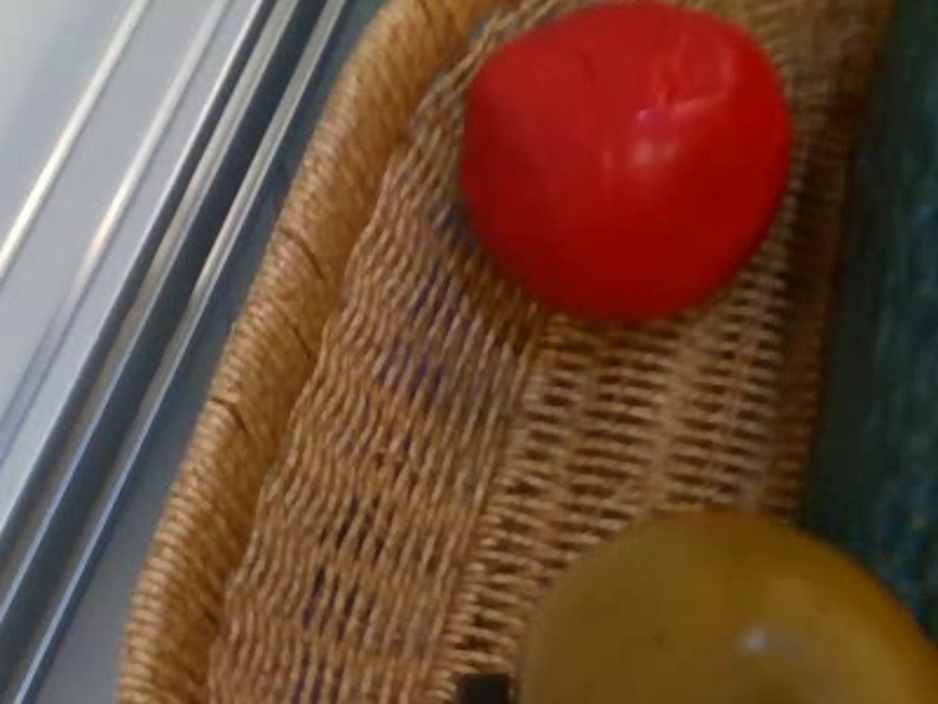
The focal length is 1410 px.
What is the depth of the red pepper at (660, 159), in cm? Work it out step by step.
Physical size ≈ 7.8 cm
Endpoints: (460, 159), (789, 159)
Size in the image = 789 - 460 = 329 px
Distance = focal length · physical size / size in the image = 1410 · 7.8 / 329 = 33.4 cm
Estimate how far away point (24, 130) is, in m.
0.45
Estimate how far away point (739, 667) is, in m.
0.15
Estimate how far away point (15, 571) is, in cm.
38.2
